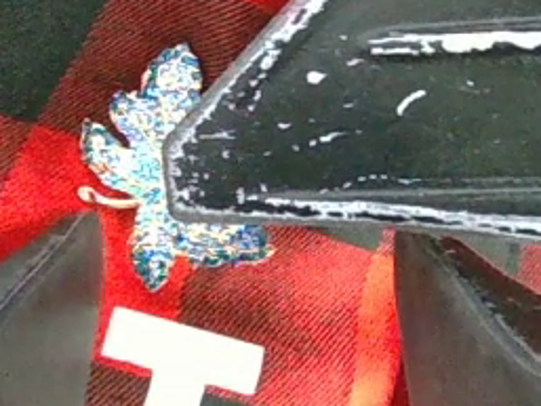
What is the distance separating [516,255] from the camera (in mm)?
185

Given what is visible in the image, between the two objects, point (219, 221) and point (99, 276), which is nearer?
point (219, 221)

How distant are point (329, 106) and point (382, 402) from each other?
8.7cm

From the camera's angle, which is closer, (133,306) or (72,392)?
(72,392)

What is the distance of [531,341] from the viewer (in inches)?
3.51

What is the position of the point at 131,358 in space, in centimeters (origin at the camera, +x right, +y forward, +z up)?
(-2.6, 15.3, -2.8)

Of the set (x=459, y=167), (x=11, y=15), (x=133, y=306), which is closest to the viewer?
(x=459, y=167)

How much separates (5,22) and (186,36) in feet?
0.112

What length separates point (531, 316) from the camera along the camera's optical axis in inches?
3.81

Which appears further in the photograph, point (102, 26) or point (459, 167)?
point (102, 26)

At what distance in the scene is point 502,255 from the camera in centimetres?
18.3

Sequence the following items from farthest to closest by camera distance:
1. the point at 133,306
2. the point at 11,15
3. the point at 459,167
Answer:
the point at 133,306 > the point at 11,15 > the point at 459,167

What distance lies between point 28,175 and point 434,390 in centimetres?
7.8

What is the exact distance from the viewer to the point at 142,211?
15.1 cm

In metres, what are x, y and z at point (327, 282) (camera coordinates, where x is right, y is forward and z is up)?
(0.011, 0.171, -0.016)

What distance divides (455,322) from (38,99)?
81mm

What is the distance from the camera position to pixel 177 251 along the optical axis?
15.4 cm

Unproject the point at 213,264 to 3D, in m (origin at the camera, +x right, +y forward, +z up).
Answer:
(-0.011, 0.158, -0.011)

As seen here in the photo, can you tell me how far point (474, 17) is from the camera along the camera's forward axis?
0.099m

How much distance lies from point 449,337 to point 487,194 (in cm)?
1.9

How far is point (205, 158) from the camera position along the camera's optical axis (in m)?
0.112

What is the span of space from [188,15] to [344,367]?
0.077 metres

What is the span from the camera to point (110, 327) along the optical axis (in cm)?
15.2
